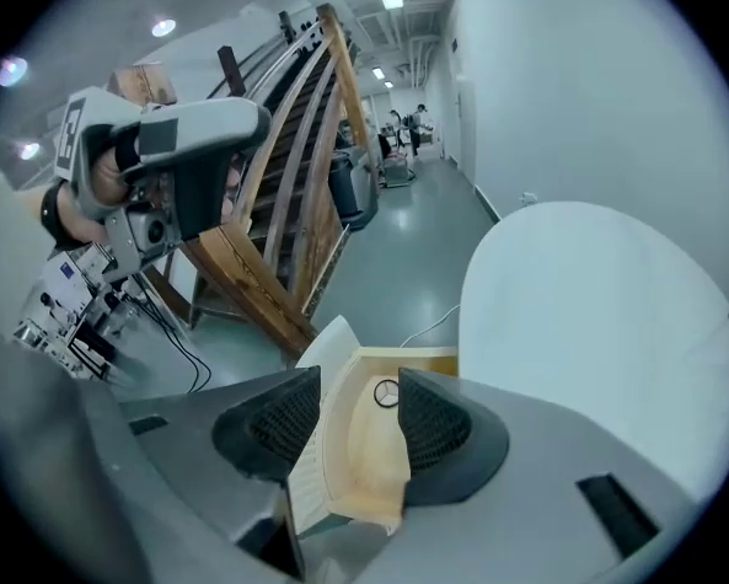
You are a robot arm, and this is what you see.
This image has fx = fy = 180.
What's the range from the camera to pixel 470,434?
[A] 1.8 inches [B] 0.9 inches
[A]
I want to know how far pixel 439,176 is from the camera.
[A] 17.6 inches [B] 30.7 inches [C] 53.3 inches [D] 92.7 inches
[D]
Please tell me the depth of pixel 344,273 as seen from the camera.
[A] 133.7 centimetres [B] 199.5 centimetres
[A]
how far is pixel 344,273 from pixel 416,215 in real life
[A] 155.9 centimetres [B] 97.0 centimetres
[B]
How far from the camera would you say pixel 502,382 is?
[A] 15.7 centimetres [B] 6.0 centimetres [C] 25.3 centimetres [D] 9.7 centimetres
[D]
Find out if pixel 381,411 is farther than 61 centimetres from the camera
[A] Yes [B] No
[B]
